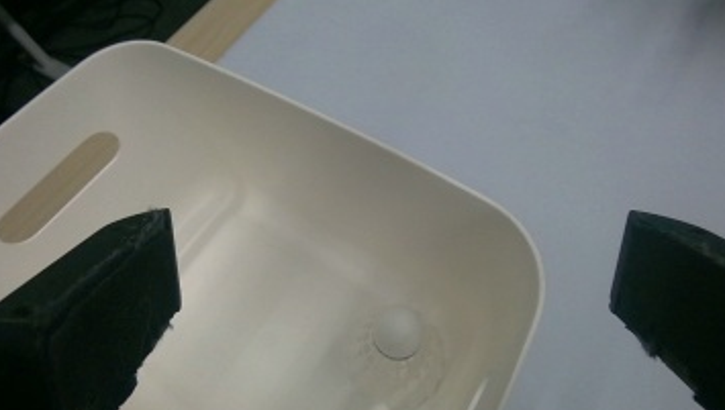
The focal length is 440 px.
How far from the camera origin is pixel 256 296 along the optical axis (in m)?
0.316

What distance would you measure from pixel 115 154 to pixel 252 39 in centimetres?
22.2

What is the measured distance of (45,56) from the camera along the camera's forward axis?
1.405 meters

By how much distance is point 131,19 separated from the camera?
61.76 inches

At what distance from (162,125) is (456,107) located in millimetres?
240

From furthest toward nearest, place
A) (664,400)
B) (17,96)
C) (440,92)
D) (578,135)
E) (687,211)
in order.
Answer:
(17,96) → (440,92) → (578,135) → (687,211) → (664,400)

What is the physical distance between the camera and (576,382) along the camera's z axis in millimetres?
277

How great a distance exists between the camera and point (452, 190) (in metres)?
0.181

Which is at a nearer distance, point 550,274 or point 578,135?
point 550,274

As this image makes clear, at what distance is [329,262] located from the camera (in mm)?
322

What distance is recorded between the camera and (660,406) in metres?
0.266

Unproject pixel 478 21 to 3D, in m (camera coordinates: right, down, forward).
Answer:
(0.116, -0.183, 0.438)

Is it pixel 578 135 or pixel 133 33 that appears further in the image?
pixel 133 33

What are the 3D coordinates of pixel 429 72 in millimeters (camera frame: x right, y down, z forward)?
(63, -124, 413)

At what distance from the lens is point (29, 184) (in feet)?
0.788

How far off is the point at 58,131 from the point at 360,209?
6.84 inches

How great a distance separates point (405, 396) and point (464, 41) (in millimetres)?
323

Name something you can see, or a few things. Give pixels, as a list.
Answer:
- small white ball (399, 331)
